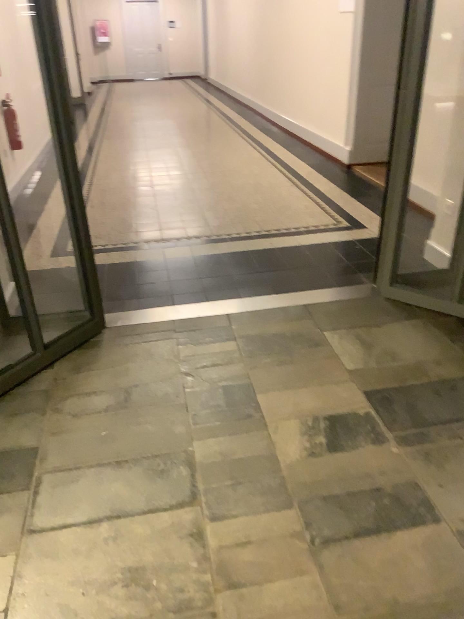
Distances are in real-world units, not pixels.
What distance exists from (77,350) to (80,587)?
4.26 ft

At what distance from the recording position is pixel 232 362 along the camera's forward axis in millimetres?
2475

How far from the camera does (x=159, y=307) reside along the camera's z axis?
2949 mm

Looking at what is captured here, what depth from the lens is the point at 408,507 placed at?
170 centimetres

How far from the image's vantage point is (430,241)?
3506 mm

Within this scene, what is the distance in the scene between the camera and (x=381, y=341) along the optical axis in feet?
8.46

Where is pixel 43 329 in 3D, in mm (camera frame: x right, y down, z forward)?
(-972, 135, 2652)

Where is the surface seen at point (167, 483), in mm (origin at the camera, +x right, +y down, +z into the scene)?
(-228, 641, 1815)

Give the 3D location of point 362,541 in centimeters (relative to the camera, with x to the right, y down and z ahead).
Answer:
(41, 74, 159)

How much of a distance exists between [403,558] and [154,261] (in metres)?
2.52

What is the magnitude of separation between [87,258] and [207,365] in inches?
31.1

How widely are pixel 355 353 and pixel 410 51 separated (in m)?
1.48

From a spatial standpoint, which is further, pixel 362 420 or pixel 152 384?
pixel 152 384

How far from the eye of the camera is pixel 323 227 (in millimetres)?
4215

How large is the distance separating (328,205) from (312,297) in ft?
6.12

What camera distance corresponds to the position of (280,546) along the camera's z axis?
5.18ft

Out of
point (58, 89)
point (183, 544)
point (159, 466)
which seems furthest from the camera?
point (58, 89)

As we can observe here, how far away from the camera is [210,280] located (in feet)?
10.8

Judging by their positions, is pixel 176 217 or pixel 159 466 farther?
pixel 176 217

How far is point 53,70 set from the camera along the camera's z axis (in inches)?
83.7

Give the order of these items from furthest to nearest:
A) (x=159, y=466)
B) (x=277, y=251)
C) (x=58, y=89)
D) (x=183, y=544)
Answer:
(x=277, y=251), (x=58, y=89), (x=159, y=466), (x=183, y=544)

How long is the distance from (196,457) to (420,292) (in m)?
1.77

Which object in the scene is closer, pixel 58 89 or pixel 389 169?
pixel 58 89
